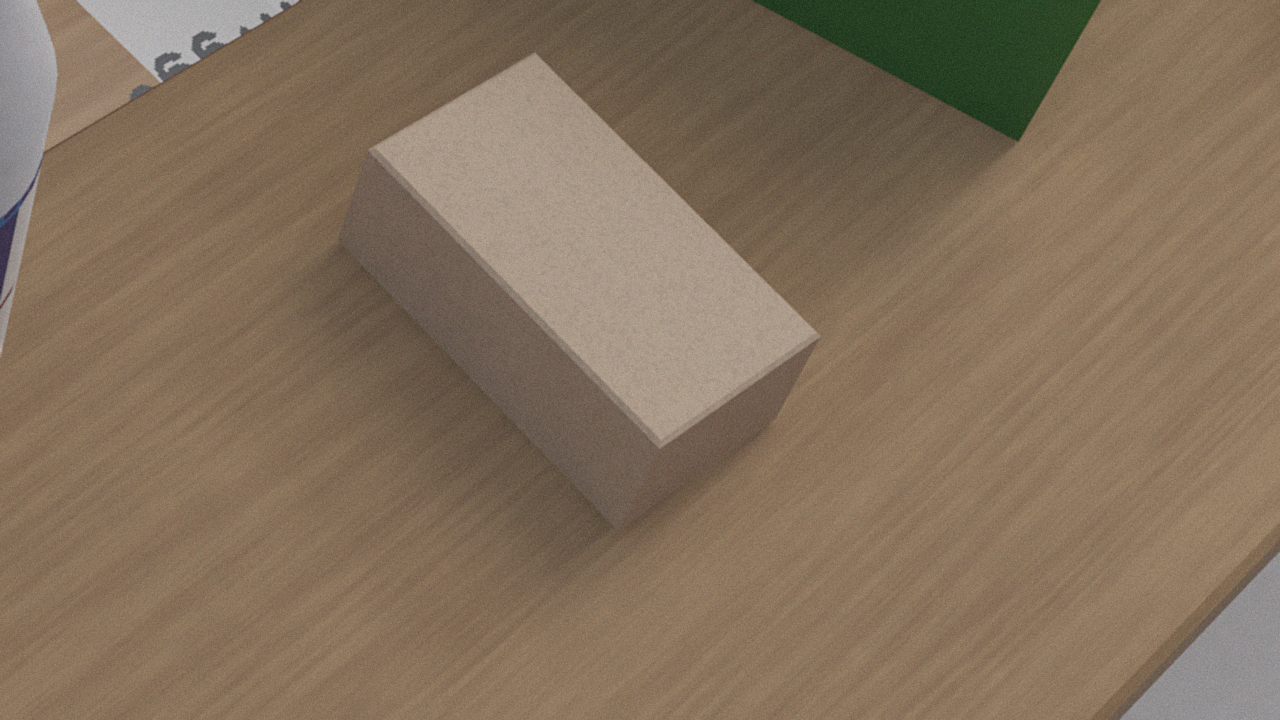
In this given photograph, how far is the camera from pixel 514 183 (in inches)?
21.30

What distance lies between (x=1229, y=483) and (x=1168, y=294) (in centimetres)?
4.0

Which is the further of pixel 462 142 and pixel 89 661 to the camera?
pixel 462 142

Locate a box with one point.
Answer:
(575, 288)

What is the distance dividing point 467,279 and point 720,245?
1.66 inches

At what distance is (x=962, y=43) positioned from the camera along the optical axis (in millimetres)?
600

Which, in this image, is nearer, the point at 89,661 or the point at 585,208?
the point at 89,661

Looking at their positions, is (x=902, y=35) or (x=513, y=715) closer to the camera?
(x=513, y=715)

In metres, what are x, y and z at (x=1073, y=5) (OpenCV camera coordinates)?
(0.075, -0.062, 0.584)

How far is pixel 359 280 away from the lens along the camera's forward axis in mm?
554

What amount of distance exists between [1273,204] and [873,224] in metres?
0.08

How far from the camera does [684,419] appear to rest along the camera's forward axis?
0.52 metres

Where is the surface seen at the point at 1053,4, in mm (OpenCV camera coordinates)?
(72, -62, 585)

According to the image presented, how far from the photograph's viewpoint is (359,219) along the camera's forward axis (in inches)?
21.62

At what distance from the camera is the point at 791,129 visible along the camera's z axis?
0.60 meters

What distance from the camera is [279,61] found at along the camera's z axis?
1.891ft

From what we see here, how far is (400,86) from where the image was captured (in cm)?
58.0

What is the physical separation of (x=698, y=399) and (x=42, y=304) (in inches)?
4.15
